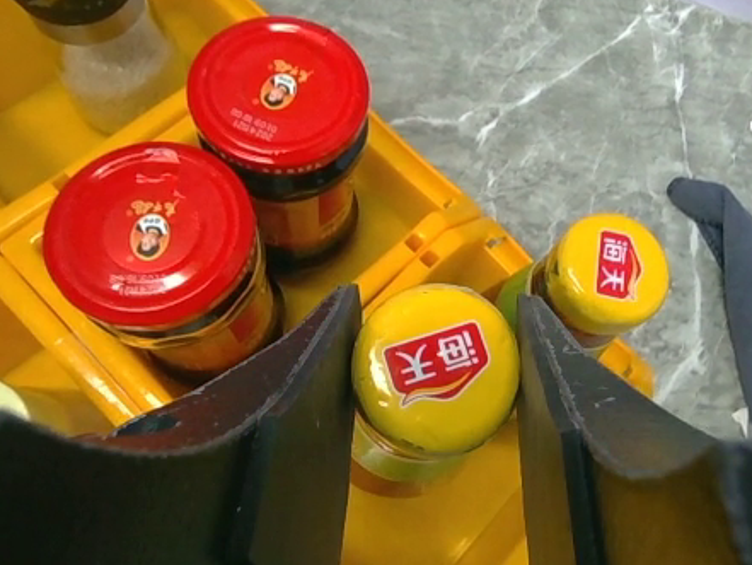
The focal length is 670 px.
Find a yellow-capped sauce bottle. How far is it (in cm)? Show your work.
Location: (604, 282)
Edges: (553, 246), (626, 332)
Apparent size = √((626 - 553)² + (332 - 246)²) = 113 px
True size ≈ 3.0 cm
Distance from the camera = focal length × true size / apparent size = 670 × 3.0 / 113 = 17.8 cm
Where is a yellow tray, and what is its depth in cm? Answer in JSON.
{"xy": [9, 133], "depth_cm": 35.6}
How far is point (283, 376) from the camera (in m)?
0.09
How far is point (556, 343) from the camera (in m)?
0.11
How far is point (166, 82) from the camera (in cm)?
34.9
